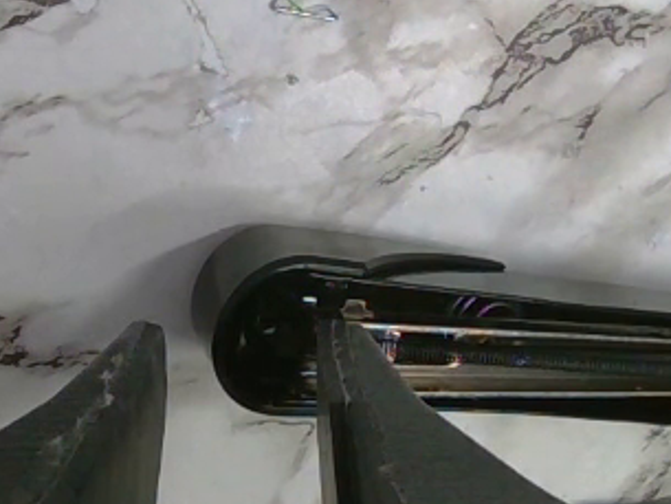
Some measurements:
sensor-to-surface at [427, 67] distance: 17.7 cm
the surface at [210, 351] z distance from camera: 16.0 cm
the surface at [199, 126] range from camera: 16.1 cm
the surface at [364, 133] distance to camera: 17.6 cm
